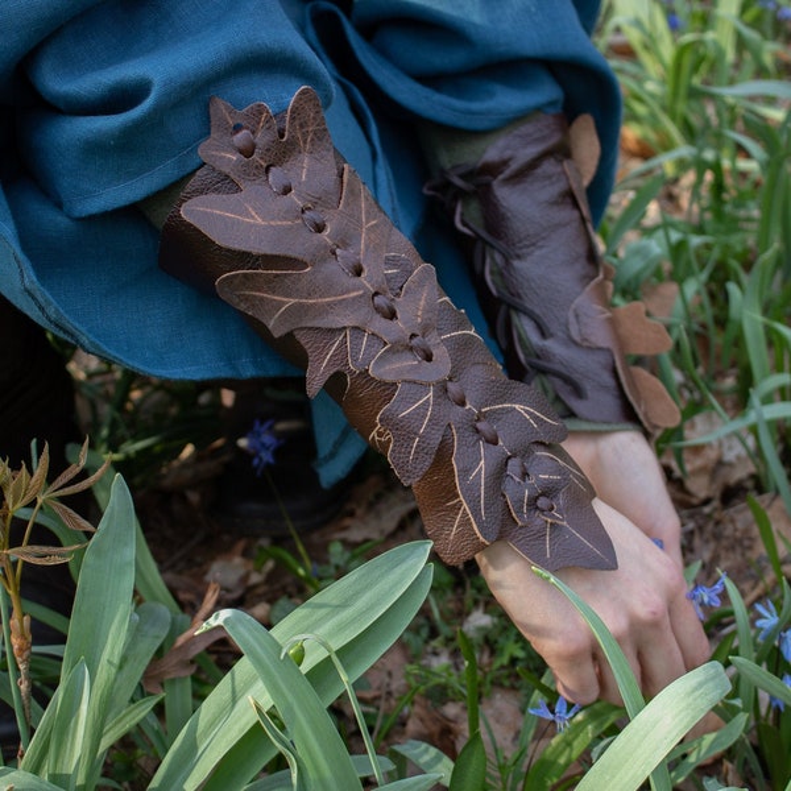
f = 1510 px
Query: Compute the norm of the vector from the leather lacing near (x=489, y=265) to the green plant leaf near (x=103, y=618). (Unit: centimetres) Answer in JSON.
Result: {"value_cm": 28.0}
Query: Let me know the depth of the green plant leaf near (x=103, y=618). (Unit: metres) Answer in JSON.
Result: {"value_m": 0.641}
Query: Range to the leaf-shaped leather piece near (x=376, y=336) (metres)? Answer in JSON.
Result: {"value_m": 0.663}
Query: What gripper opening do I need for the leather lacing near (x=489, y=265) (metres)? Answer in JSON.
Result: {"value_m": 0.021}
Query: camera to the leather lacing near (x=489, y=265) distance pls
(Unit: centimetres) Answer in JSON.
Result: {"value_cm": 78.9}
